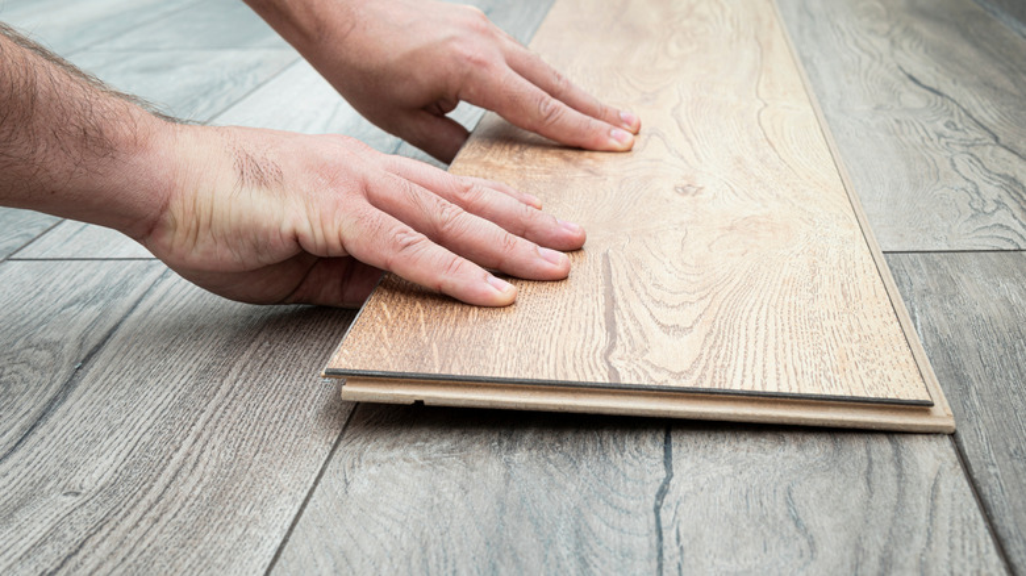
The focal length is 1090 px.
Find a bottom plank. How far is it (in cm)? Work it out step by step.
Pixel: (658, 404)
Edge pixels: (342, 388), (952, 420)
Size in the image = sqrt((952 - 342)**2 + (420 - 388)**2) = 611 px
True size ~ 19.5 cm
Distance from the camera = focal length * true size / size in the image = 1090 * 19.5 / 611 = 34.8 cm
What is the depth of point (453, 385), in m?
0.357
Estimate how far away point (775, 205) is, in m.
0.454
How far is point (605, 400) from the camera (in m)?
0.351
